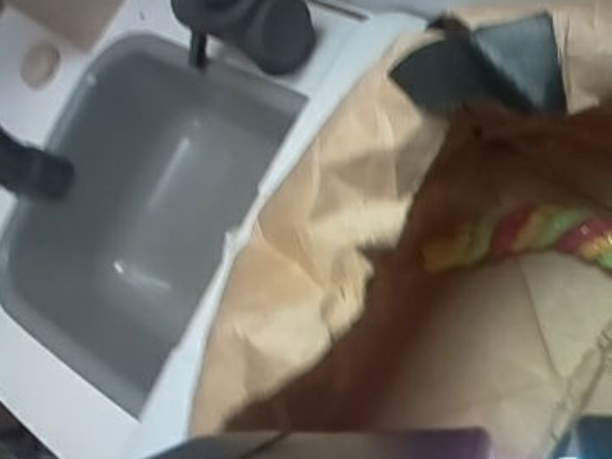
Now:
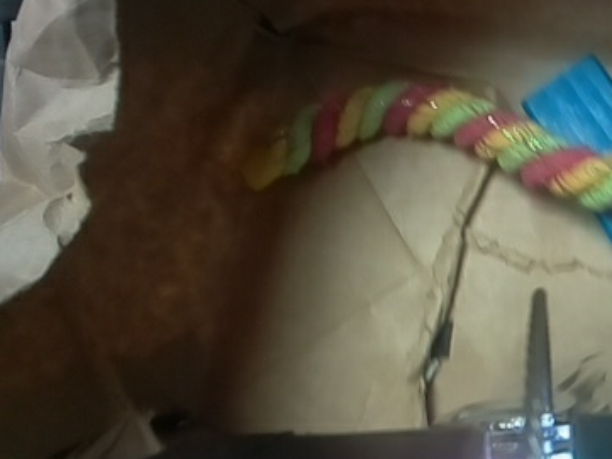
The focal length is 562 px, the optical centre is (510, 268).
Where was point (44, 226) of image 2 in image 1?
[320, 318]
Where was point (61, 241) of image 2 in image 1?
[333, 336]
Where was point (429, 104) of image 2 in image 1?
[606, 238]
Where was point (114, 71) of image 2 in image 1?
[407, 197]
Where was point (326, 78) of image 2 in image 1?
[509, 184]
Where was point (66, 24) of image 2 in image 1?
[390, 155]
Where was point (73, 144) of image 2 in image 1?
[363, 253]
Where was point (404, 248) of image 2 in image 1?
[545, 354]
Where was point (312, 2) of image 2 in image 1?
[523, 122]
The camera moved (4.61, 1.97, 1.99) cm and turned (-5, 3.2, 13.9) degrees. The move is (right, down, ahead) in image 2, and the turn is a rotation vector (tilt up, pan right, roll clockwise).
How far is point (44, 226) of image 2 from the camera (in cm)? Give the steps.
In image 1: (320, 318)
Lens distortion: too large to triangulate
Depth ≈ 10.7 cm
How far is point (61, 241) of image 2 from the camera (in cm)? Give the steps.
In image 1: (333, 336)
Lens distortion: too large to triangulate
Depth ≈ 10.8 cm
